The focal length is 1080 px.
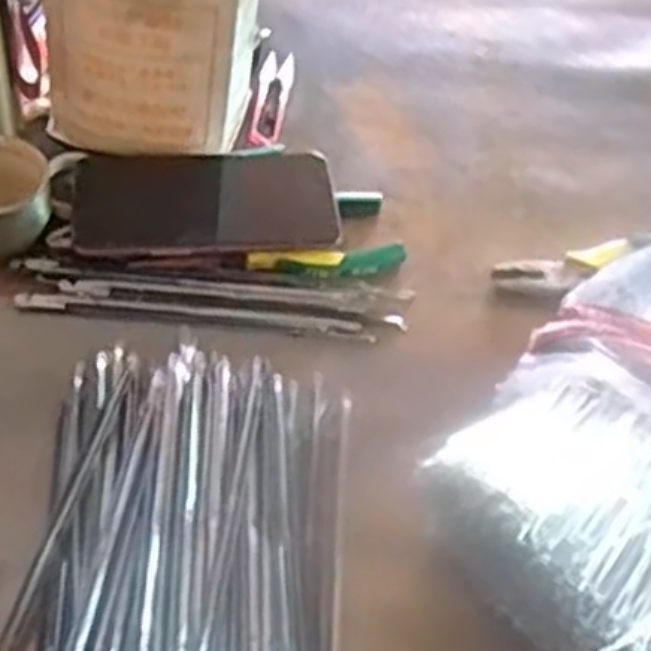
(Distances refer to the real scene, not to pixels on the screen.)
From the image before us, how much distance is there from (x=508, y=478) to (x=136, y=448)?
177 mm

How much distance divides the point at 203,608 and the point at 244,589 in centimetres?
2.1

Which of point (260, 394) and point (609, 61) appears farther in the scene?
point (609, 61)

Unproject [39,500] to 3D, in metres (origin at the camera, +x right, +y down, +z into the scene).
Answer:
(-0.137, 0.084, 0.516)

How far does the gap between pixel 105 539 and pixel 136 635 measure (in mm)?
51

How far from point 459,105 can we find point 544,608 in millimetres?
384

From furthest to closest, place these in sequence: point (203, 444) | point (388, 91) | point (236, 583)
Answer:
point (388, 91)
point (203, 444)
point (236, 583)

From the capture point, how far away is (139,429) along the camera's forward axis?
536mm

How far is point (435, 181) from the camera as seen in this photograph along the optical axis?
2.288ft

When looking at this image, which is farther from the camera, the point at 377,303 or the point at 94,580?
the point at 377,303

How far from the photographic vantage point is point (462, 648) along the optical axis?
1.665 ft

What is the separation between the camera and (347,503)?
0.543 metres

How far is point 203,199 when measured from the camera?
27.10 inches

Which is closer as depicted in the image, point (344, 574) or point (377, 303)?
point (344, 574)

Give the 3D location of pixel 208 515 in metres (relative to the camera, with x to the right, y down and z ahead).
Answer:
(-0.054, 0.087, 0.499)

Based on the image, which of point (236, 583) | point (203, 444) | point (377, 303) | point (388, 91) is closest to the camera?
point (236, 583)

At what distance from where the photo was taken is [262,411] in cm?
54.5

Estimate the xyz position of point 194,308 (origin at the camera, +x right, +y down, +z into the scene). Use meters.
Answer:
(-0.074, -0.010, 0.604)

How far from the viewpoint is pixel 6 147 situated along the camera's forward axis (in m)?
0.616

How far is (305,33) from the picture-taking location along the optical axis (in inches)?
30.33

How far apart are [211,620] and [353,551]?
0.303ft

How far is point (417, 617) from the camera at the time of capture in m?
0.515

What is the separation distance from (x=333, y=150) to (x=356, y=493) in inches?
9.82
